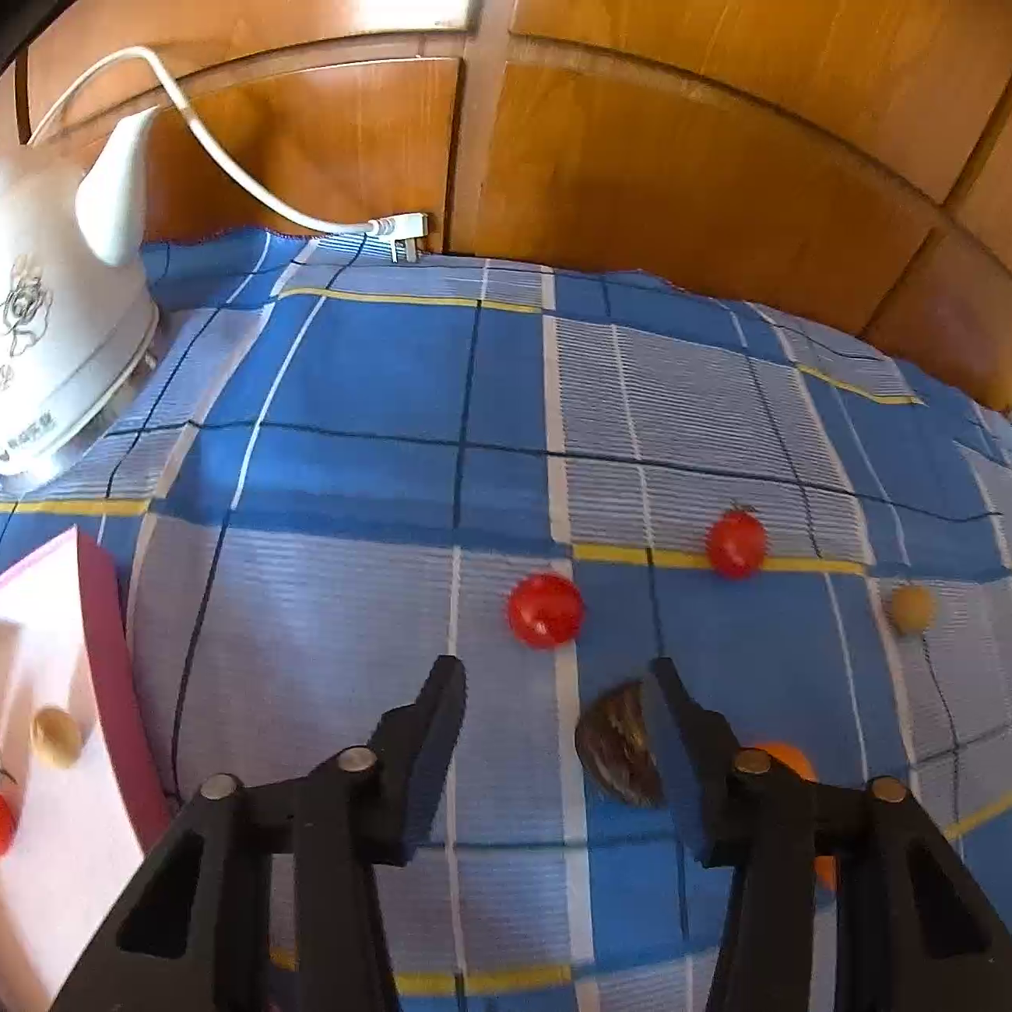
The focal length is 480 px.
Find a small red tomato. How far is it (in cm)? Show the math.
Location: (545, 606)
Edges: (508, 623), (580, 596)
Size in the image = sqrt((580 - 508)**2 + (623 - 596)**2) = 77 px
True size ~ 2.5 cm
Distance from the camera = focal length * true size / size in the image = 480 * 2.5 / 77 = 15.6 cm
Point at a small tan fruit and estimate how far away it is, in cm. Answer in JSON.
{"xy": [912, 606], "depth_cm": 19.6}
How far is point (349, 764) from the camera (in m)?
0.065
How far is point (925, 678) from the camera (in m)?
0.195
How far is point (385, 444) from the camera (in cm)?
19.3
